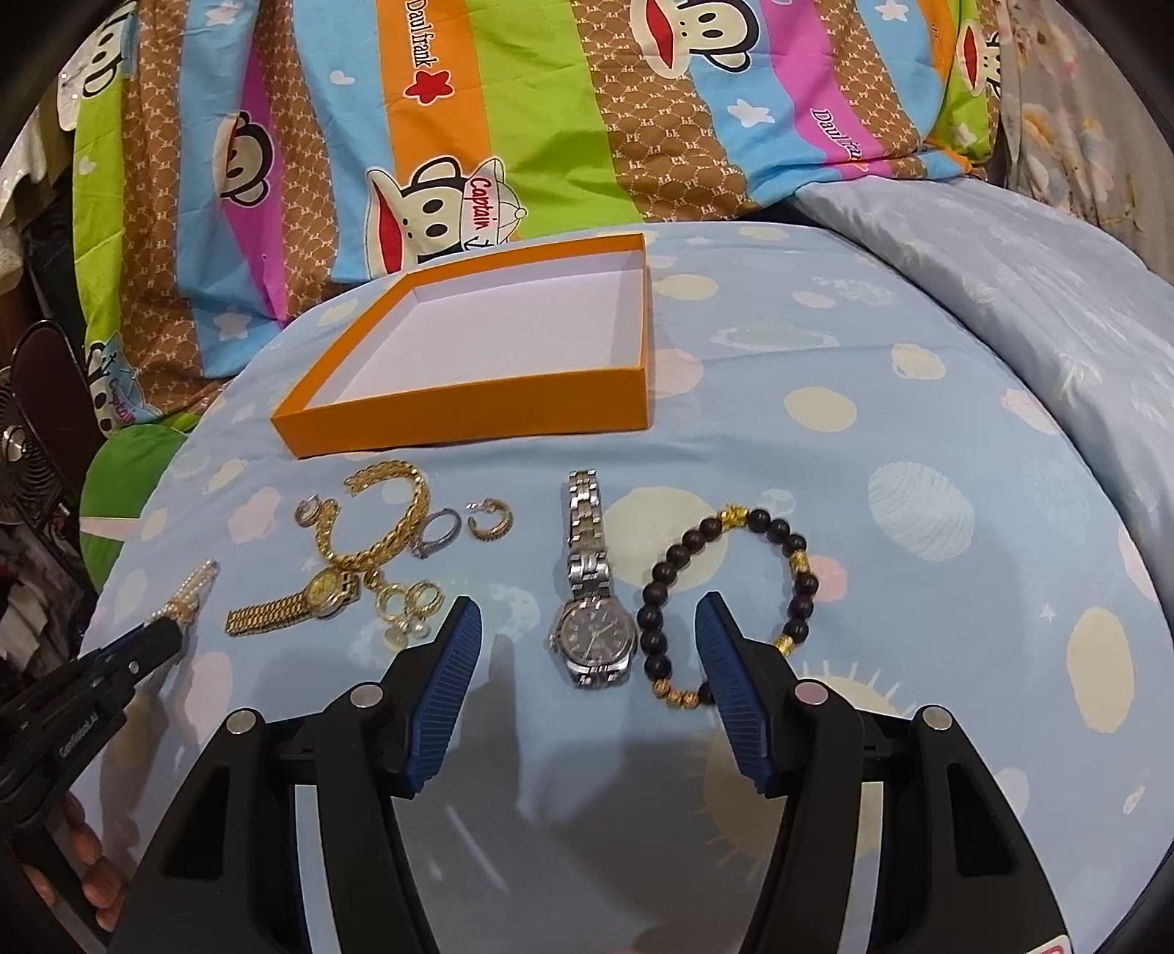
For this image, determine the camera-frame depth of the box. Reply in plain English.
Approximately 26.9 cm.
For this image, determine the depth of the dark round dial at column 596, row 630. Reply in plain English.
Approximately 13.4 cm.
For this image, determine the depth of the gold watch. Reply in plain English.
Approximately 16.3 cm.
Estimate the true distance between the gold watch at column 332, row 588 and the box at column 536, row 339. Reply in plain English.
Close to 18.6 cm.
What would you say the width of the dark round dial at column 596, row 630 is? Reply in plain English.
About 2.2 cm across.
